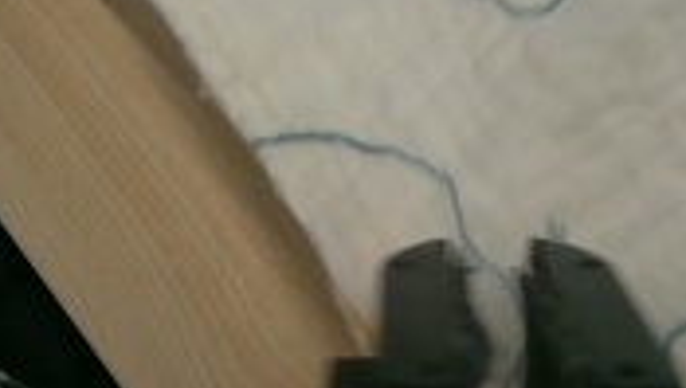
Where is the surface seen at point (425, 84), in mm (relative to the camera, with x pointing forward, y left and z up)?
(158, -16, 20)

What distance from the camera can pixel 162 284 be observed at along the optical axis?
162mm

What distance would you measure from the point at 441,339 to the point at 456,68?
3.30 inches

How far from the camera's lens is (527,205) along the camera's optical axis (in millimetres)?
137

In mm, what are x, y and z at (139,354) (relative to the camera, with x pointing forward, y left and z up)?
(158, 37, -30)

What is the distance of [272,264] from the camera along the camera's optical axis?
160 millimetres

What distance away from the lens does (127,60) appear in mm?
182

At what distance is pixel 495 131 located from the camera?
0.148m

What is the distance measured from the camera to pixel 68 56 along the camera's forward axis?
0.608 ft

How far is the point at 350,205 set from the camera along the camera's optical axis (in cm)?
14.6

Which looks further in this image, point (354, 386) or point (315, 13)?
point (315, 13)

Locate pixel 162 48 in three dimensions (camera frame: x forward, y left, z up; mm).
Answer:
(182, 36, 29)

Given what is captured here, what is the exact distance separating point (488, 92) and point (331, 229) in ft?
0.123

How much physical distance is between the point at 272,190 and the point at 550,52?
57 millimetres

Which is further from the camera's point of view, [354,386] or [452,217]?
[452,217]

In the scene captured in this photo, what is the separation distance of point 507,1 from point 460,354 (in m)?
0.097

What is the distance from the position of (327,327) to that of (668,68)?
74 mm

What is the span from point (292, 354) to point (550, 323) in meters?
0.074

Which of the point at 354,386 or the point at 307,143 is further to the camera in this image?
the point at 307,143

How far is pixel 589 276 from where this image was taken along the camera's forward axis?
95 mm

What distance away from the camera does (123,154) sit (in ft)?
0.570
